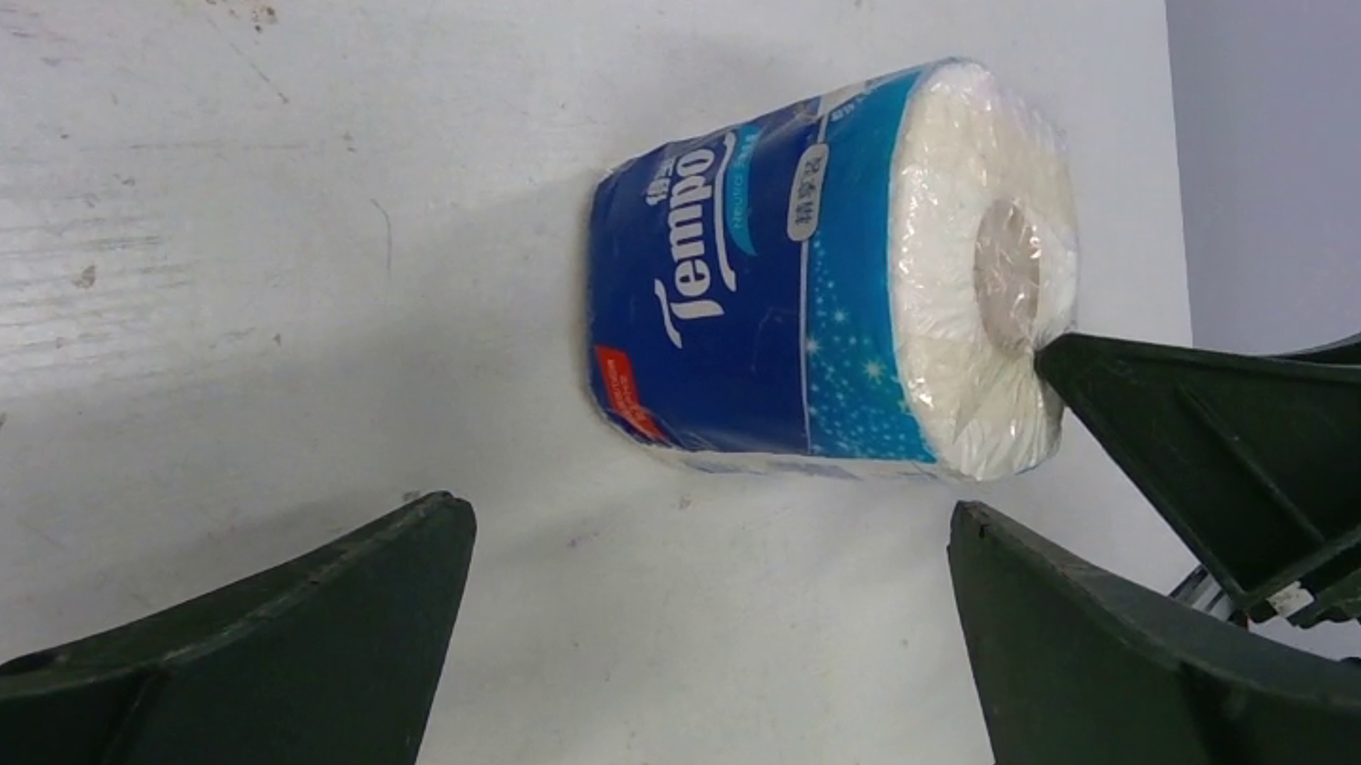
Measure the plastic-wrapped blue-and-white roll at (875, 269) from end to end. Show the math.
Physical size ≈ 13.7 cm
Edges: (589, 269), (1076, 269)
Size in pixels = 1076 - 589 = 487 px
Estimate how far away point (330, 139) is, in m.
0.20
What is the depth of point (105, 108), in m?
0.17
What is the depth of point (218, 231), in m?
0.19
